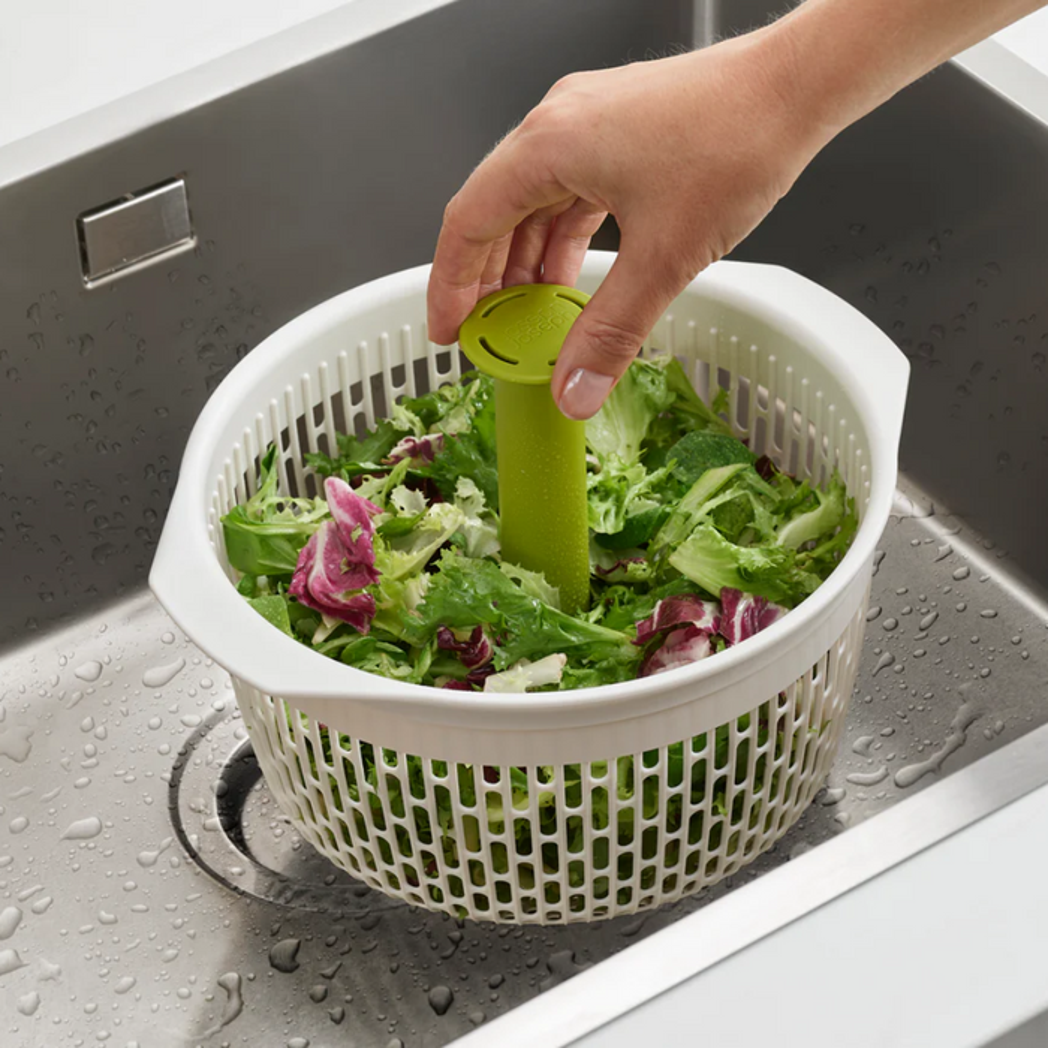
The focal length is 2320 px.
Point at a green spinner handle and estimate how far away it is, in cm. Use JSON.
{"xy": [536, 434], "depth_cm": 74.1}
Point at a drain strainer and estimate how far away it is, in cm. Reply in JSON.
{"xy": [252, 828], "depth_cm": 87.7}
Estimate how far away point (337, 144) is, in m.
0.903
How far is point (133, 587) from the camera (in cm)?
94.4
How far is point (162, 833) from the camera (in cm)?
87.6
